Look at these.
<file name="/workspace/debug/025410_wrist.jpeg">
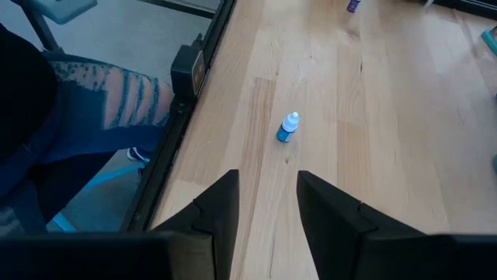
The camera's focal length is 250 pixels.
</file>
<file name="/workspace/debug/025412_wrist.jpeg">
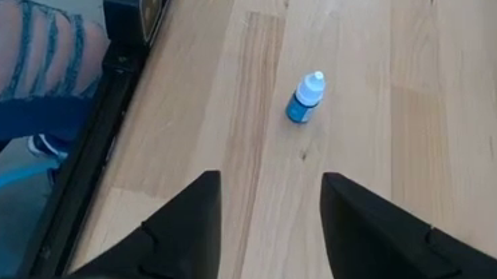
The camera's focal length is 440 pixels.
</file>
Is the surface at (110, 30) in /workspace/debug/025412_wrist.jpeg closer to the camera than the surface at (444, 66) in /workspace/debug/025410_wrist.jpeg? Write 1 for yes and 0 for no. 1
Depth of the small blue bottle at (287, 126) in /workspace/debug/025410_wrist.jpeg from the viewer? About 0.296 metres.
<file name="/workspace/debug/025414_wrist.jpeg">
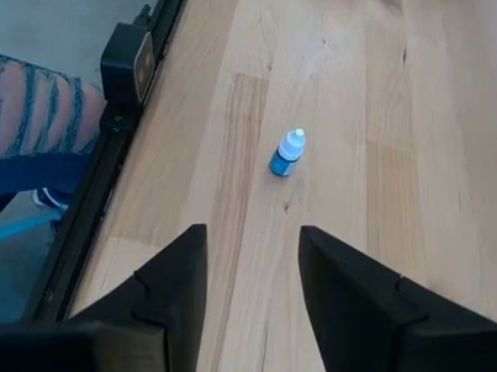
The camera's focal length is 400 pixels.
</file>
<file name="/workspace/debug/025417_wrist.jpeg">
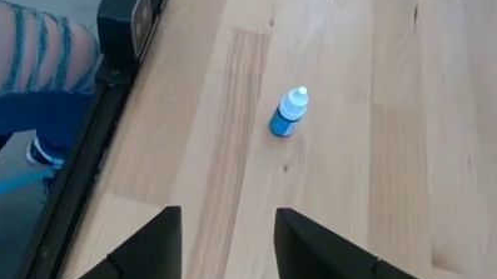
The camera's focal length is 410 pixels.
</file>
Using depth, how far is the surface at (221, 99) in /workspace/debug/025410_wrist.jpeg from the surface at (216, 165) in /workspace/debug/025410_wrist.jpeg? About 0.099 metres.
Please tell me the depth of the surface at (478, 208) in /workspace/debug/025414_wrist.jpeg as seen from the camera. About 0.350 metres.
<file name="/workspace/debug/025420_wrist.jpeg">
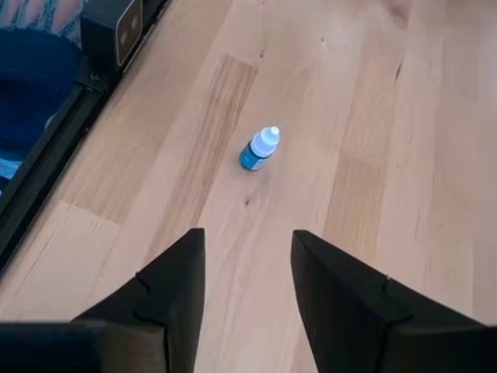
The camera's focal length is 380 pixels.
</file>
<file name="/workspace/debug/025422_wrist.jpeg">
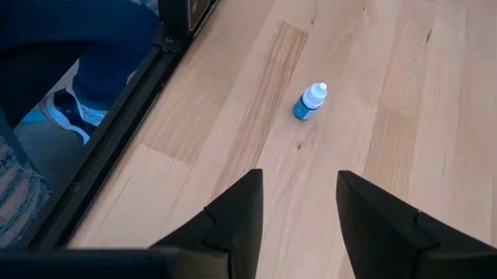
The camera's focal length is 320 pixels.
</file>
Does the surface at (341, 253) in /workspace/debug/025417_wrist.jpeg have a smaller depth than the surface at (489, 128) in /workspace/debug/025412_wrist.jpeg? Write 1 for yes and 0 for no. 1
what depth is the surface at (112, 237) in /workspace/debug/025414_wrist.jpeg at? About 0.273 metres.
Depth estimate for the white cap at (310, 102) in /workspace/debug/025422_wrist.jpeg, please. About 0.267 metres.
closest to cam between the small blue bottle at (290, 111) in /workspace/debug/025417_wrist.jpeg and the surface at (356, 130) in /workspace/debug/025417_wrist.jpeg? The small blue bottle at (290, 111) in /workspace/debug/025417_wrist.jpeg.
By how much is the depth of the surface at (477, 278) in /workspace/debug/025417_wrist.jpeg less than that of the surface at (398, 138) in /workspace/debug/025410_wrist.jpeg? 0.056 metres.
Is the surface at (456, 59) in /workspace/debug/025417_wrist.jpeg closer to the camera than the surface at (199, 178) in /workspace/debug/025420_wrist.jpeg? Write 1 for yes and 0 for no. 0
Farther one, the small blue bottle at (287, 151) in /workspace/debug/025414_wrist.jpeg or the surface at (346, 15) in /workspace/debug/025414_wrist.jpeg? The surface at (346, 15) in /workspace/debug/025414_wrist.jpeg.
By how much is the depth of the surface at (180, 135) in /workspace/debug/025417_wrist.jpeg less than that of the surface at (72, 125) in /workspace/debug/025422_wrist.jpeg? 0.627 metres.
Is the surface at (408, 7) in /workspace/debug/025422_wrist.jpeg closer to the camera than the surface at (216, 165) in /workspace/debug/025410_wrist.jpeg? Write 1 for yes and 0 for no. 0
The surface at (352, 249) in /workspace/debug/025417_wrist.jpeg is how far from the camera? About 0.082 metres.
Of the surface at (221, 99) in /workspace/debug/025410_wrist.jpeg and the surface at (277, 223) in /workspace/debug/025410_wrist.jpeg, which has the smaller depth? The surface at (277, 223) in /workspace/debug/025410_wrist.jpeg.
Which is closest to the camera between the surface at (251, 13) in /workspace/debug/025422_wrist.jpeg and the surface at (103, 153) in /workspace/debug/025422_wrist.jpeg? The surface at (103, 153) in /workspace/debug/025422_wrist.jpeg.
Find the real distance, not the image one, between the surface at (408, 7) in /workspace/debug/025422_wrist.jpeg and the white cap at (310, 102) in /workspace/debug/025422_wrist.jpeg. About 0.231 metres.
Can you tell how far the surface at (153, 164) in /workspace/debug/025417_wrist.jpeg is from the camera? About 0.284 metres.
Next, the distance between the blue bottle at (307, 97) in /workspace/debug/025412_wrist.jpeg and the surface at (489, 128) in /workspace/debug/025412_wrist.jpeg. About 0.165 metres.
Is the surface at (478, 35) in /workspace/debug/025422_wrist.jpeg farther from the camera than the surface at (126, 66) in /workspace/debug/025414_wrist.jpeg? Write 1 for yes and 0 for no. 1
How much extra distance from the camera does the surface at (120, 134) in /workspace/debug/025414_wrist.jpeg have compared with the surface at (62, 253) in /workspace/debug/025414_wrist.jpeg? About 0.050 metres.
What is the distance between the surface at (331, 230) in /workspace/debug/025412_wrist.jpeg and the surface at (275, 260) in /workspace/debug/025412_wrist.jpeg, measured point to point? About 0.184 metres.
